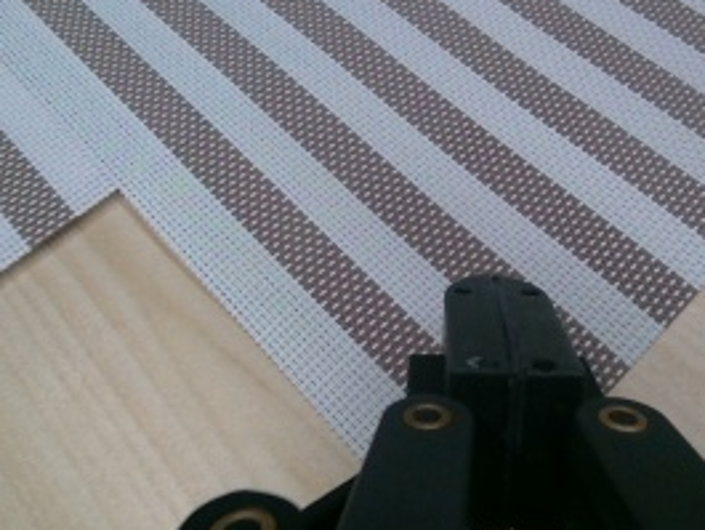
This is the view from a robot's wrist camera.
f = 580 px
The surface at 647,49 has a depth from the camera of 0.141 meters.
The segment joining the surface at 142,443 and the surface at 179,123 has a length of 0.077 meters.
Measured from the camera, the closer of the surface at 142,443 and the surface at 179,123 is the surface at 142,443.
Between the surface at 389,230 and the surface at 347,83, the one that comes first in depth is the surface at 389,230.
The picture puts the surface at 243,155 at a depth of 0.143 meters.
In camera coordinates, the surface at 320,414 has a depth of 0.113 meters.
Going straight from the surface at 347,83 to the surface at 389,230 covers 0.044 meters.
